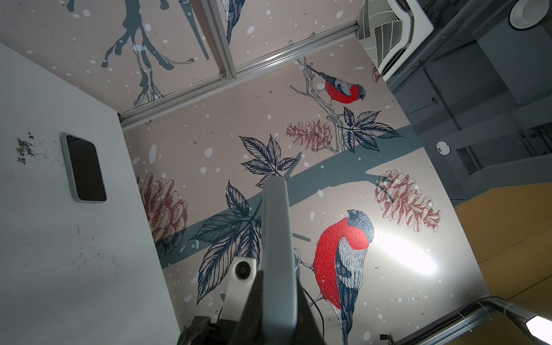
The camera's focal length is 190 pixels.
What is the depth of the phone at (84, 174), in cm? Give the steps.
Real size ≈ 15.2 cm
Edge pixels: (77, 137), (90, 202)
Size in the image = √((90 − 77)² + (202 − 137)²) = 66 px
Distance = focal length × real size / size in the image = 190 × 15.2 / 66 = 43.8 cm
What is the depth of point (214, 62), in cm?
66.9
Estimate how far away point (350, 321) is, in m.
0.614
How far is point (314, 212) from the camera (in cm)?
65.3
